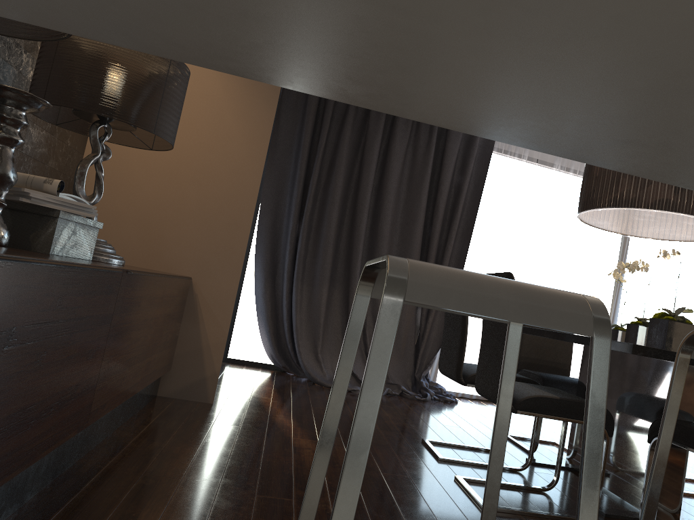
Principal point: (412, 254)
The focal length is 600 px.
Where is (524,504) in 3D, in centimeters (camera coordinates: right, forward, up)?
(48, 258, -108)

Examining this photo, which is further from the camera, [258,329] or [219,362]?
[258,329]

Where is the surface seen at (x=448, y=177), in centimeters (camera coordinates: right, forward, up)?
(33, 553, 71)

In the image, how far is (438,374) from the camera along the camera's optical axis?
5680 mm

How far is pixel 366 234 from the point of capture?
5.38 m

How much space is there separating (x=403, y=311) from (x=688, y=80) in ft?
16.3

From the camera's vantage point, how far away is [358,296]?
114 cm

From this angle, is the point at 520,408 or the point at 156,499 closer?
the point at 156,499

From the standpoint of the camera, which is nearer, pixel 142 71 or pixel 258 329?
pixel 142 71

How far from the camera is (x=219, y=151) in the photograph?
11.5 ft

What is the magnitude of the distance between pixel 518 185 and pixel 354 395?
2.72 m

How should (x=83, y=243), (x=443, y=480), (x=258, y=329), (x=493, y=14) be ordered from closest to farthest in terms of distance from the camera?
1. (x=493, y=14)
2. (x=83, y=243)
3. (x=443, y=480)
4. (x=258, y=329)

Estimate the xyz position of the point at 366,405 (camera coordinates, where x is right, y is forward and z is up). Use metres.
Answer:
(-0.06, 0.79, -0.20)

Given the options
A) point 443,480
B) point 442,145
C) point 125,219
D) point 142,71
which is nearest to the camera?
point 142,71

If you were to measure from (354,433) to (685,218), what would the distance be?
260cm

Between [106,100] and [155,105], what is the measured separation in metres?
0.20

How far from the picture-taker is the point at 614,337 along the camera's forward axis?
10.8 ft

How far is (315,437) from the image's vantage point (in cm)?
306

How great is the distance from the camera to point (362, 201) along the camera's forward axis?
5224 millimetres

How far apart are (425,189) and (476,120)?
15.7ft

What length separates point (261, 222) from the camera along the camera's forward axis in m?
5.12

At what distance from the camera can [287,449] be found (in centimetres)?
273

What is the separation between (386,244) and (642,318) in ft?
8.87
